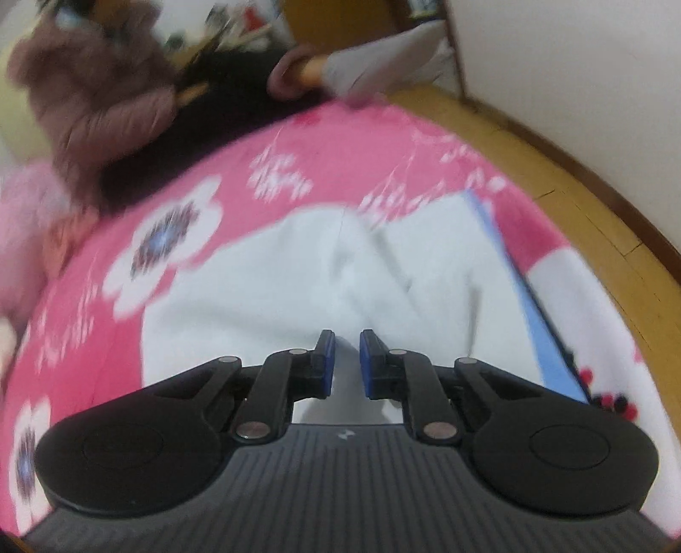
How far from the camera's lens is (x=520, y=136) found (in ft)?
3.584

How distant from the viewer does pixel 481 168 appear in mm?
268

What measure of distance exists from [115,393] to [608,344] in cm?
38.1

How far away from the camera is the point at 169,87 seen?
0.512m

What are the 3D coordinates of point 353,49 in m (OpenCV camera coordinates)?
(0.011, -0.349, 0.435)

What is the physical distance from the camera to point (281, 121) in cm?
52.5

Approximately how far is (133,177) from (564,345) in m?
0.711

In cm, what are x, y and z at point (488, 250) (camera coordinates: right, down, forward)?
(6.4, -0.6, 13.5)

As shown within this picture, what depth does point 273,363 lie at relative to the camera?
0.084 metres

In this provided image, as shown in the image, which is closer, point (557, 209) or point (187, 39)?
point (557, 209)

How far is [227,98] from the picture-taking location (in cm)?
50.7

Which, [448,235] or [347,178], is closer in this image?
[448,235]

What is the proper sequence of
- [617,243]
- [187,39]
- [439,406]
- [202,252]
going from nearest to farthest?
1. [439,406]
2. [202,252]
3. [617,243]
4. [187,39]

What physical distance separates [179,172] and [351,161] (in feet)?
1.249

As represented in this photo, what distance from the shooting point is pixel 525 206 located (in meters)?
0.204

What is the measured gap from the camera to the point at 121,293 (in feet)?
1.109

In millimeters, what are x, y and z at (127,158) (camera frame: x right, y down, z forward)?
(-451, -217, 516)

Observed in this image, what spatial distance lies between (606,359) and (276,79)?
1.852 feet

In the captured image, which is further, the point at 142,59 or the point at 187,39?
the point at 187,39

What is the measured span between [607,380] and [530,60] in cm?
111.9

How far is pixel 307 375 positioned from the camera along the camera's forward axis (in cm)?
8.7

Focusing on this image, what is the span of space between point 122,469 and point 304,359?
6.1 cm

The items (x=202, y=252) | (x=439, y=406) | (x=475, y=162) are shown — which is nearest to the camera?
(x=439, y=406)
